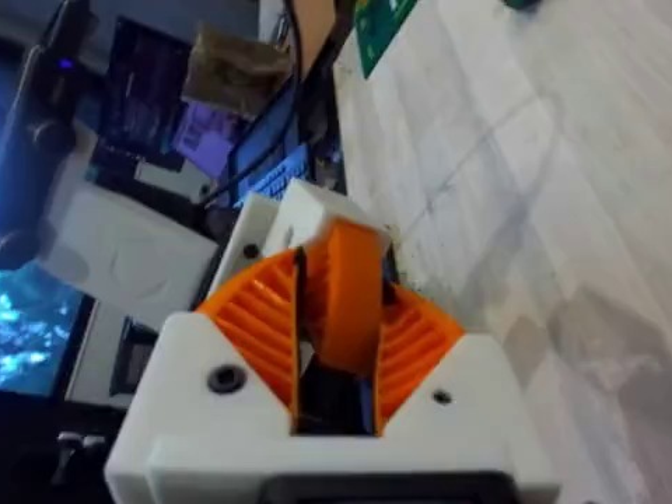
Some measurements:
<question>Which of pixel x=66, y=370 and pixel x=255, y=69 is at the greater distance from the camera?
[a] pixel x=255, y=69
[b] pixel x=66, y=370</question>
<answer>[b]</answer>
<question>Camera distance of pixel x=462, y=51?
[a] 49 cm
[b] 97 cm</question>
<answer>[a]</answer>
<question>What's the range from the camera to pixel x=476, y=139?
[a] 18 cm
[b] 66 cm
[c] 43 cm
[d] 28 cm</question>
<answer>[c]</answer>
